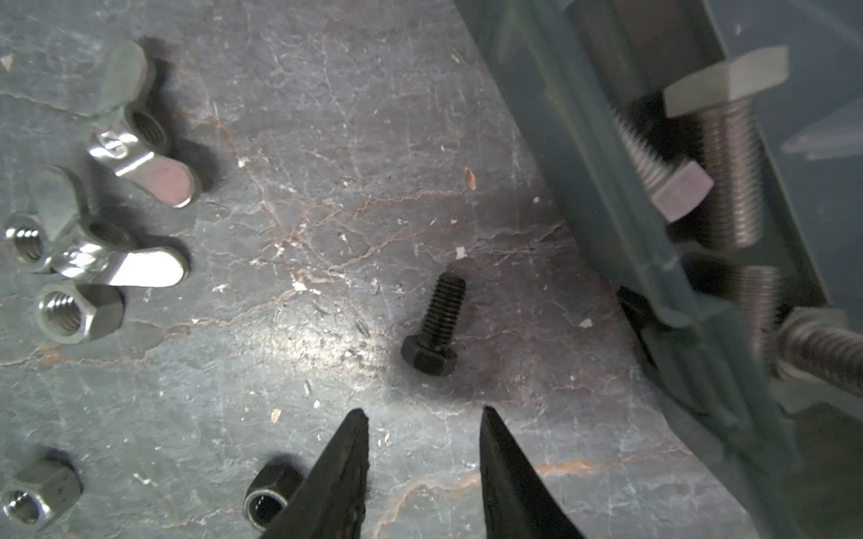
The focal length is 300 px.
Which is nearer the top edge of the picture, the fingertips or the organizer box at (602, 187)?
the organizer box at (602, 187)
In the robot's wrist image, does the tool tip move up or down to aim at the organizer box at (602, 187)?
up
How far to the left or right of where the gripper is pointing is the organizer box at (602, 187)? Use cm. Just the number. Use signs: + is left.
-3.8
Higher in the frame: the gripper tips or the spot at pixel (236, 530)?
the gripper tips
